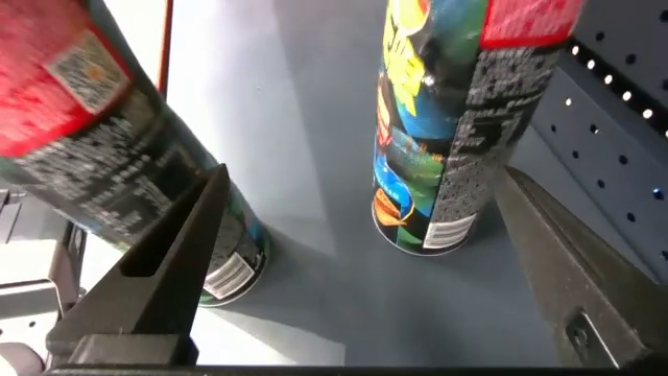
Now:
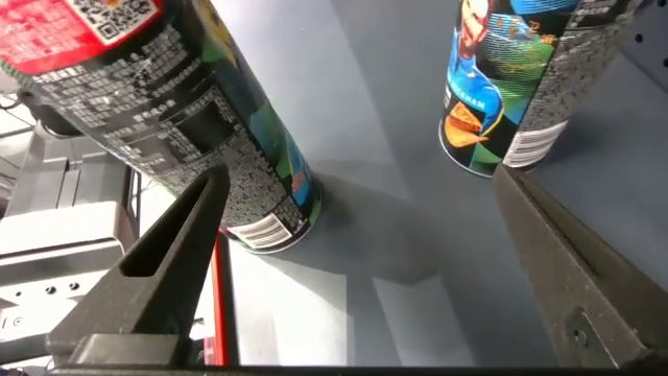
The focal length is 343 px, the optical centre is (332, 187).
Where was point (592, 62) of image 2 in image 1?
[481, 175]
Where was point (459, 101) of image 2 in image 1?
[380, 188]
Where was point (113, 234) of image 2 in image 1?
[48, 275]
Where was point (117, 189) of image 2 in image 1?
[60, 226]
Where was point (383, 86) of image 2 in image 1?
[325, 152]
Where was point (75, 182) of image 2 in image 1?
[13, 217]
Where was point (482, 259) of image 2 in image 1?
[399, 339]
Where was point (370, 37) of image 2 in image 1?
[318, 101]
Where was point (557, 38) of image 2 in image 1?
[445, 158]
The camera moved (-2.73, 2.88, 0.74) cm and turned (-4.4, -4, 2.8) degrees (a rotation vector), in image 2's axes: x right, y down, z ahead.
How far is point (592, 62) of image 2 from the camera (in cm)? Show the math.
In image 1: (481, 175)
Lens distortion: small
With the camera's turn undone = (481, 175) rotated by (4.4, 4, -2.8) degrees = (510, 139)
Shift in x = 510 - 592 = -82 px
Pixels from centre = 510 - 332 = 178 px
Depth = (focal length * move right - pixels from centre * move ahead) / shift = (343 * (-2.73) - 178 * 0.74) / (-82) = (-936.39 - 131.72) / (-82) = -1068.11 / (-82) = 13.0 cm
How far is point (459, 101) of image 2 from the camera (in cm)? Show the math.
In image 1: (380, 188)
Lens distortion: small
With the camera's turn undone = (380, 188) rotated by (4.4, 4, -2.8) degrees = (404, 158)
Shift in y = 158 - 101 = 57 px
Pixels from centre = 158 - 187 = -29 px
Depth = (focal length * move down - pixels from centre * move ahead) / shift = (343 * 2.88 - (-29) * 0.74) / 57 = (987.84 - (-21.46)) / 57 = 1009.3 / 57 = 17.7 cm
